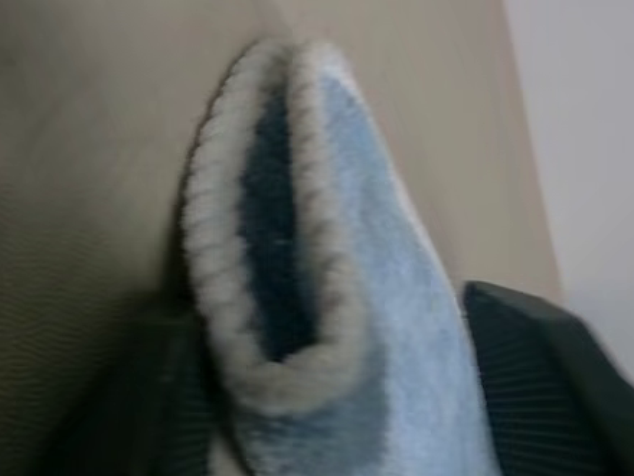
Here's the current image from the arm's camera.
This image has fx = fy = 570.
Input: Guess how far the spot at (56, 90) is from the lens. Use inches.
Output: 3.1 inches
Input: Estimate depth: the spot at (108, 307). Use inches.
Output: 3.2 inches
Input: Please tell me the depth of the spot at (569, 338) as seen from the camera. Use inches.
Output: 3.0 inches
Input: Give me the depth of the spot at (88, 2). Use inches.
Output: 3.3 inches
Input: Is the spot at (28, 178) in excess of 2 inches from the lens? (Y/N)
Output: Y
